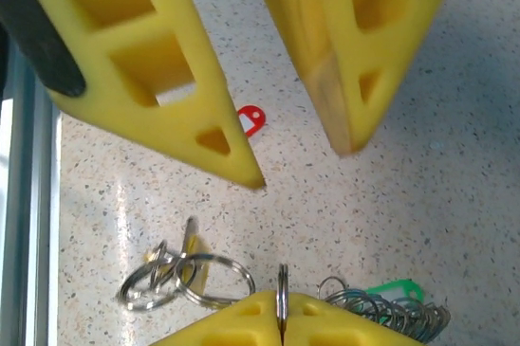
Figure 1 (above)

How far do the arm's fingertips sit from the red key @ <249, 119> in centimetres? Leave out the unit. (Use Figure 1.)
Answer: 20.8
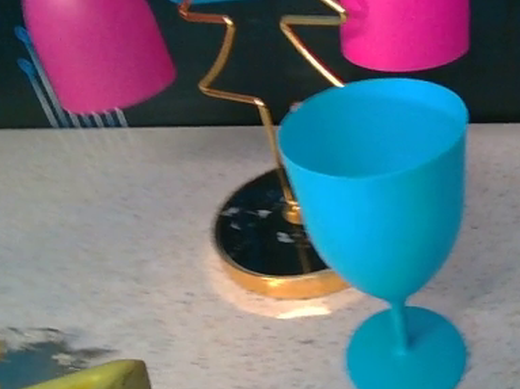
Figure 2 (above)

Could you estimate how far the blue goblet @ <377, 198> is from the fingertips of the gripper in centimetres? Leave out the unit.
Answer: 11.7
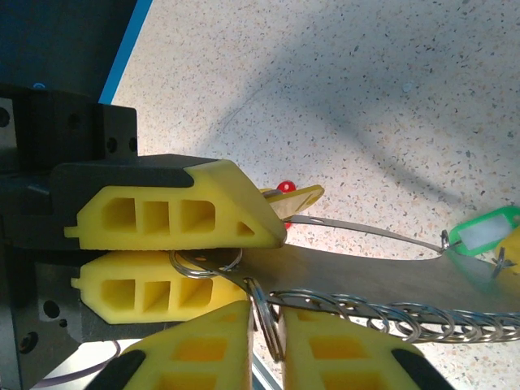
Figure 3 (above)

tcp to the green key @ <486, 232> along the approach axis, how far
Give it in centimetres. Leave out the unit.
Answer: 11.3
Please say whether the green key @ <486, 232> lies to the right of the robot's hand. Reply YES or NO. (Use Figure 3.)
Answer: YES
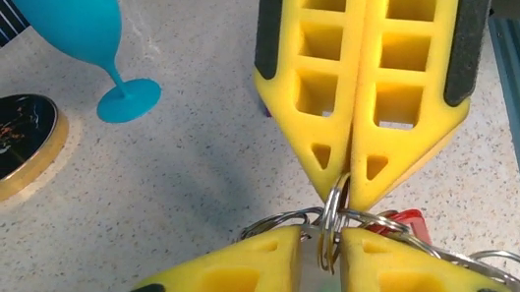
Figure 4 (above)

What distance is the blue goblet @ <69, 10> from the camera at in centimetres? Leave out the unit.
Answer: 32.8
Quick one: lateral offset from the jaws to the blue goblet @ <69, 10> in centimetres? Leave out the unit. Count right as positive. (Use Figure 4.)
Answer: -21.8
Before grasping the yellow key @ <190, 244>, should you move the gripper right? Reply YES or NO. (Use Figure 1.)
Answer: NO
